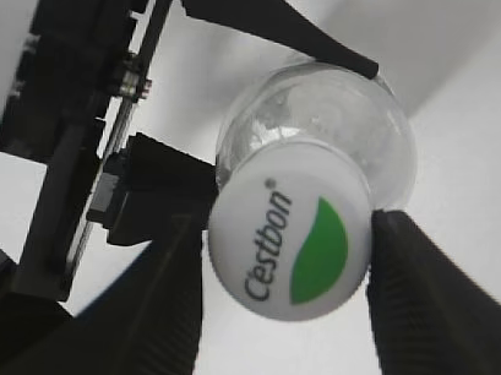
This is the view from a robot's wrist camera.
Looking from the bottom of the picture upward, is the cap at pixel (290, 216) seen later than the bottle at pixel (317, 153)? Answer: no
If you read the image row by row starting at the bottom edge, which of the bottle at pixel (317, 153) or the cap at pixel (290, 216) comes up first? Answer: the cap
